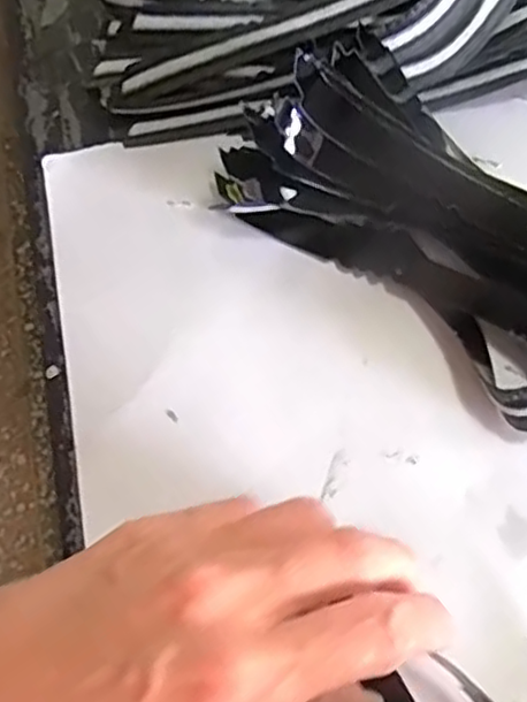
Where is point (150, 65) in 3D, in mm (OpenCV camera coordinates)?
(-53, -134, 346)

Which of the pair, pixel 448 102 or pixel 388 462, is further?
pixel 448 102

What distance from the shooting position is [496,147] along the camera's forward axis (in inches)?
13.08

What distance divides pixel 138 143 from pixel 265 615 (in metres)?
0.240

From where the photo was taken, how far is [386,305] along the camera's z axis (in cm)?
30.2

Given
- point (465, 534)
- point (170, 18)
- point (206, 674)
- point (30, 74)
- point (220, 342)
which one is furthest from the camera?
point (30, 74)

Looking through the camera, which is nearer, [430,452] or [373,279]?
[430,452]

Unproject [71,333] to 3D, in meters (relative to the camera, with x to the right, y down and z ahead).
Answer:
(-0.080, -0.008, 0.315)

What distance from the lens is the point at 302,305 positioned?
1.001ft

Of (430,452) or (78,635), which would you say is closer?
(78,635)

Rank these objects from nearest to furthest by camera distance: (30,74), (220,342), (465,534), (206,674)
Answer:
(206,674), (465,534), (220,342), (30,74)

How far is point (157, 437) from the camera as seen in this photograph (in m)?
0.289

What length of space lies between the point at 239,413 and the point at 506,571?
112 mm

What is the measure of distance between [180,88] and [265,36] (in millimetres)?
46

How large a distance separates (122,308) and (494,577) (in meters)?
0.179

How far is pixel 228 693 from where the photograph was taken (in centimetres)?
17.9

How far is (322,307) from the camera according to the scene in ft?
0.997

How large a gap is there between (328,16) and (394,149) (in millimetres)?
78

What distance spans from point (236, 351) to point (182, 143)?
115 mm

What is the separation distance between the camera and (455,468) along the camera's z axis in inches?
10.71

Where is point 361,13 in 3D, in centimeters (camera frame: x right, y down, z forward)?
(4.3, -14.7, 31.6)

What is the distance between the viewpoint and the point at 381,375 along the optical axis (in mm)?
289

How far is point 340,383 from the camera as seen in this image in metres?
0.289
